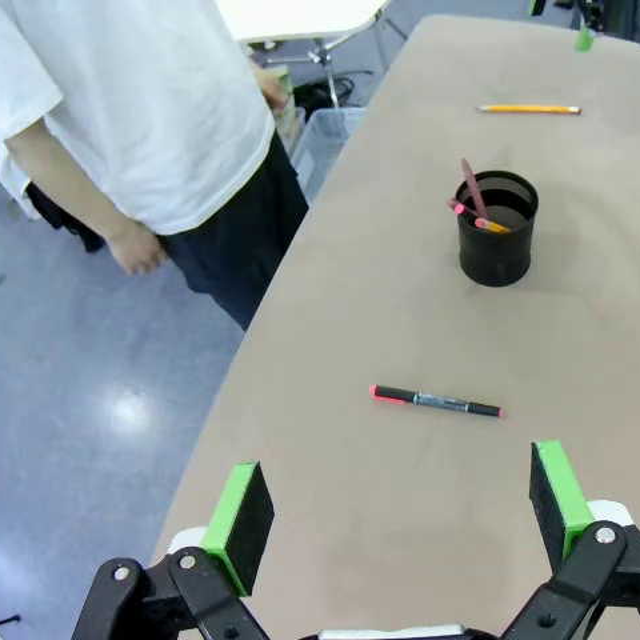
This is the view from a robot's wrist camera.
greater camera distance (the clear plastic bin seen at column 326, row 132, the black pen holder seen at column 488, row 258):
the clear plastic bin
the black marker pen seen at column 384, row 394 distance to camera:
0.489 metres
